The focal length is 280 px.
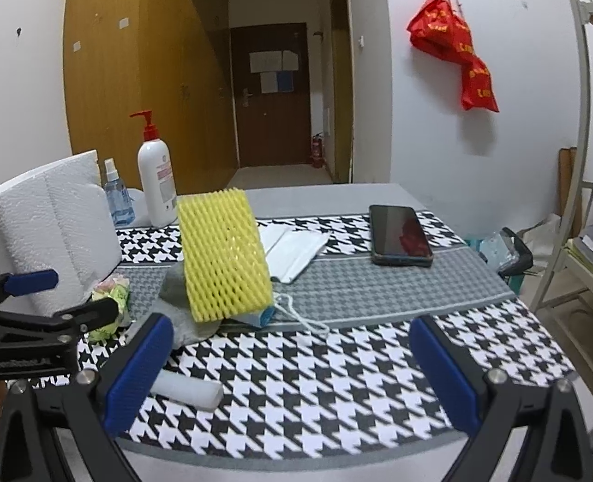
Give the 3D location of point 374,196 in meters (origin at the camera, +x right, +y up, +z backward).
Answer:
(0.151, 0.084, -0.526)

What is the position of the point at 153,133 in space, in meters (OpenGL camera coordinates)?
(-0.229, 0.172, -0.390)

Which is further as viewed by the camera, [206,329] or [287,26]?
[287,26]

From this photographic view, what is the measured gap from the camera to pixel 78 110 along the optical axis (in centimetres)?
116.5

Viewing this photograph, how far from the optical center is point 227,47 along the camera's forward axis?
2.954 metres

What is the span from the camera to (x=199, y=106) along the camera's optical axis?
2150mm

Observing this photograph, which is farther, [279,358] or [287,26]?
[287,26]

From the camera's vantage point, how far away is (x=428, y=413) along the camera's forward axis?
0.154 m

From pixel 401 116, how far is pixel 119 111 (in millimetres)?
1474

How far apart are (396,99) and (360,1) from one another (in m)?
0.872

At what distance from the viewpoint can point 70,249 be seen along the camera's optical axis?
237 mm

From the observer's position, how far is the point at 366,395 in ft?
0.575

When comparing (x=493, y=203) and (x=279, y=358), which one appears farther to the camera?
(x=493, y=203)

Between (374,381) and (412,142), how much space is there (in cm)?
131.0

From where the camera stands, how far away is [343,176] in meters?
2.863

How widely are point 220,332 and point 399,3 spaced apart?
4.848 ft

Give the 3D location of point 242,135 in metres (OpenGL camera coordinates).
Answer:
(-0.753, 1.463, -3.693)

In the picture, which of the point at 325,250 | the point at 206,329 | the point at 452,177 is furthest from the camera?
the point at 452,177

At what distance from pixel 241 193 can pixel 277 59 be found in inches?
149.10

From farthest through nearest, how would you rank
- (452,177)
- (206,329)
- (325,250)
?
(452,177) → (325,250) → (206,329)

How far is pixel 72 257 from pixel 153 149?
0.224 meters

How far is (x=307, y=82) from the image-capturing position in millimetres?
3373

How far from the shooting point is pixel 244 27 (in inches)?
116.49
